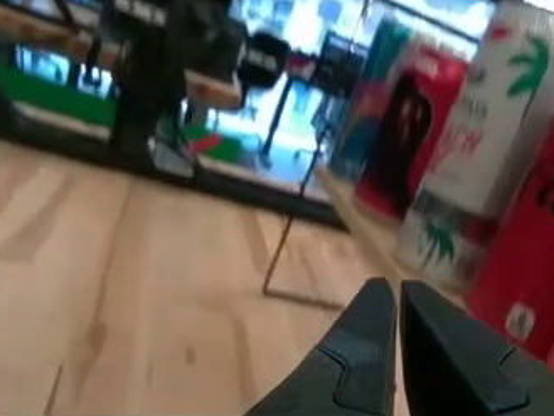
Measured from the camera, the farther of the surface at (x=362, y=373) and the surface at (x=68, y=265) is the surface at (x=68, y=265).
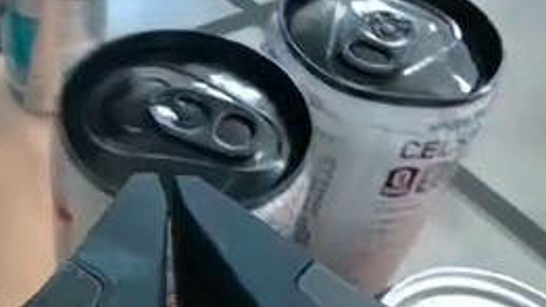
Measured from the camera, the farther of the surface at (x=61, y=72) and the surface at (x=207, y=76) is the surface at (x=61, y=72).
